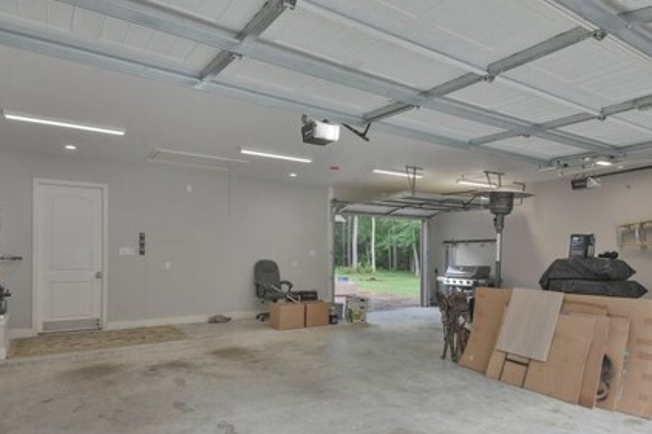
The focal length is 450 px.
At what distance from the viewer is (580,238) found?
5926mm

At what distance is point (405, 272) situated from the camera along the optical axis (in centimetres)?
2573

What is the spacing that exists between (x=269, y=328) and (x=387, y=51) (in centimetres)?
531

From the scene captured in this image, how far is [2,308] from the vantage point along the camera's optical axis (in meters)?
5.09

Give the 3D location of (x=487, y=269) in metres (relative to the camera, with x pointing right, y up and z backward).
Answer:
(3.28, -1.09, -8.91)

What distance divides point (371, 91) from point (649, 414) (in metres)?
3.33

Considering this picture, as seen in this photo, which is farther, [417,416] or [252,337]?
[252,337]

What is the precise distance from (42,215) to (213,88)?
4.62 metres

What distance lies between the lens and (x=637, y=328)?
148 inches

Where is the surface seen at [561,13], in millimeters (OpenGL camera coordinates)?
(1146, 978, -2239)

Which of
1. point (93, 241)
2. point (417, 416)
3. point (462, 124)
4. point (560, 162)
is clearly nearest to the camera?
point (417, 416)

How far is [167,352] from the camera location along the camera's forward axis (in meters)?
5.43

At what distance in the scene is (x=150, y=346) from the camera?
5.59 m

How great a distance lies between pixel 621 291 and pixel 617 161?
1670 mm

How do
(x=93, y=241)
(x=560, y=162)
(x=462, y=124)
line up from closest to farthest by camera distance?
(x=462, y=124), (x=560, y=162), (x=93, y=241)

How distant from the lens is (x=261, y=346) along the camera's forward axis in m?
5.82

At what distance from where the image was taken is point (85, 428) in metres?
3.11

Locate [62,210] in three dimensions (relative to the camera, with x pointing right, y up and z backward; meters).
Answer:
(-3.83, 0.06, -6.69)

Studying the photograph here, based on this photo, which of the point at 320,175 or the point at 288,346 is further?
the point at 320,175

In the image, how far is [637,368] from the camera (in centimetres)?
364

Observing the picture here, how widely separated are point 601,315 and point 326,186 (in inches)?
233

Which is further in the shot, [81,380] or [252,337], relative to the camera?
[252,337]

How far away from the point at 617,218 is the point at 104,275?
8.11 m
